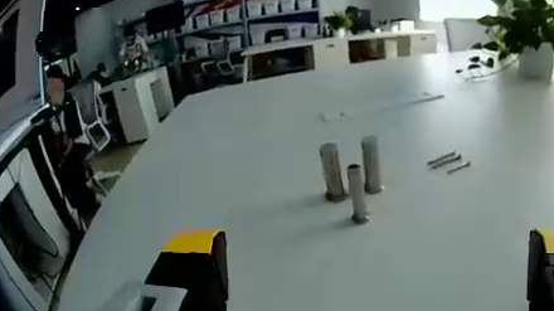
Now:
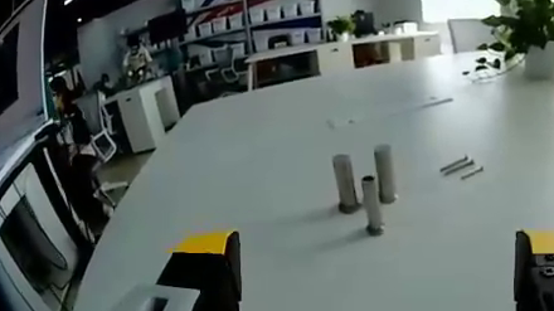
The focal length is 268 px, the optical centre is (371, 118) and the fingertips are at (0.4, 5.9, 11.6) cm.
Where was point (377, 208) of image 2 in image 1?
[362, 198]
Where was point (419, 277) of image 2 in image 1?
[404, 267]
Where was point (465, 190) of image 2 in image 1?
[453, 184]
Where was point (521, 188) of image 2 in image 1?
[510, 184]
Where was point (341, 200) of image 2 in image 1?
[328, 190]
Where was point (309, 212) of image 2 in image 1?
[296, 200]
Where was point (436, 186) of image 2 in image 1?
[423, 179]
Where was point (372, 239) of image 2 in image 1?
[357, 229]
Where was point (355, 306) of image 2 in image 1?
[339, 294]
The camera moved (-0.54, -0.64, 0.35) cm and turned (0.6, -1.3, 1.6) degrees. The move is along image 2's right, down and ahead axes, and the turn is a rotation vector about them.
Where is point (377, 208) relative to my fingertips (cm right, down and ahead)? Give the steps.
In image 1: (362, 198)
Lens distortion: small
With the camera's turn undone = (362, 198) rotated by (-0.6, 1.3, -1.6) degrees = (370, 201)
Parallax in x = 370 - 377 = -7 px, too small to triangulate
Estimated depth ~ 24.3 cm
Right of the camera ~ 0.6 cm
Down from the camera ~ 8.6 cm
Offset = (right, down, depth) - fingertips = (0.6, 8.6, 24.3) - (0.4, 5.9, 11.6) = (0.2, 2.7, 12.7) cm
Between the fingers? no
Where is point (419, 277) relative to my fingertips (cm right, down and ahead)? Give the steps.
In image 1: (404, 267)
Lens distortion: too large to triangulate
Estimated depth ~ 19.4 cm
Right of the camera ~ 4.1 cm
Down from the camera ~ 13.4 cm
Offset = (right, down, depth) - fingertips = (4.1, 13.4, 19.4) - (0.4, 5.9, 11.6) = (3.7, 7.5, 7.8) cm
Between the fingers? no
